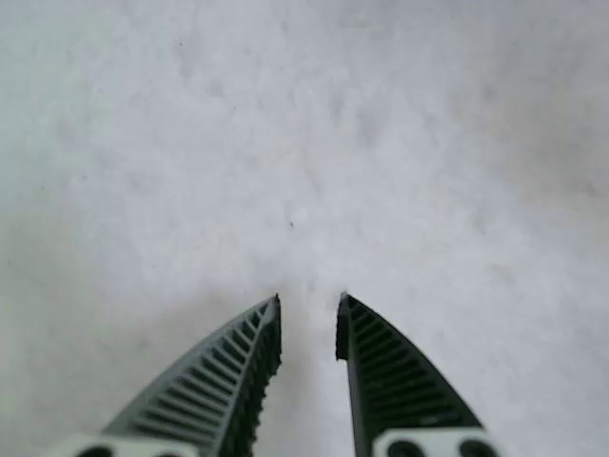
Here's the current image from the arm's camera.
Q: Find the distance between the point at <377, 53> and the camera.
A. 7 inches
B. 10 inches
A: A
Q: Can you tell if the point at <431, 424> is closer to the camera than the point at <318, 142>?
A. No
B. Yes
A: B
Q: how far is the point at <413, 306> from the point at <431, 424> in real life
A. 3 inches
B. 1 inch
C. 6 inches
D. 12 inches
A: A
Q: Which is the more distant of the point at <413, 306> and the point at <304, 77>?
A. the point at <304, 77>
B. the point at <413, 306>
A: A
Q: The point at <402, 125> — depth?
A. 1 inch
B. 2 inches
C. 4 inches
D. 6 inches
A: D
